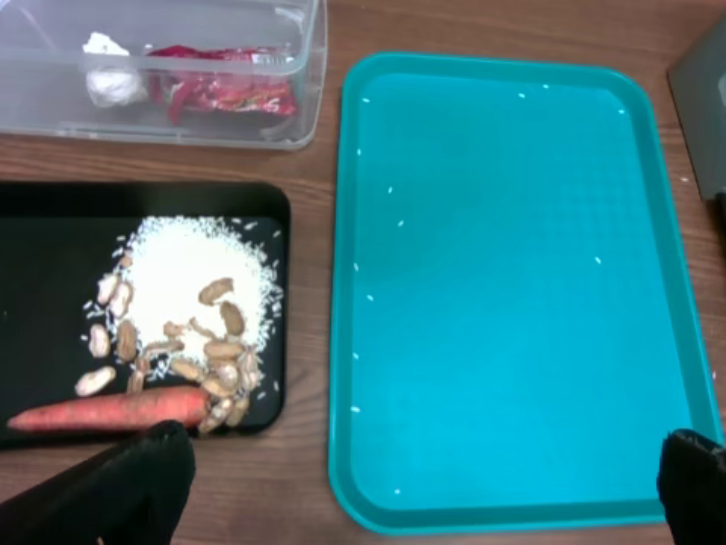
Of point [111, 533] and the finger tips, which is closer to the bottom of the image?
point [111, 533]
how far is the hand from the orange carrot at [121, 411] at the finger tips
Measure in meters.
approximately 0.307m
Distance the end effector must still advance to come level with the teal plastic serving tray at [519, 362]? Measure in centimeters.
approximately 25.1cm
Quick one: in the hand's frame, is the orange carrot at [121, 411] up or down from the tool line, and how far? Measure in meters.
down 0.150m
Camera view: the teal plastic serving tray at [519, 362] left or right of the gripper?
right
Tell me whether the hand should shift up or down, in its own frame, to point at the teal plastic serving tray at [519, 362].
down
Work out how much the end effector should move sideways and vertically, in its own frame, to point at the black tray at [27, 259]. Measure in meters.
left 0.303m / down 0.080m
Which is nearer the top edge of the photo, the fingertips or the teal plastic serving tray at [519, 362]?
the teal plastic serving tray at [519, 362]
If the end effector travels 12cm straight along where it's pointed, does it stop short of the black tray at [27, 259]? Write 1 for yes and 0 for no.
1
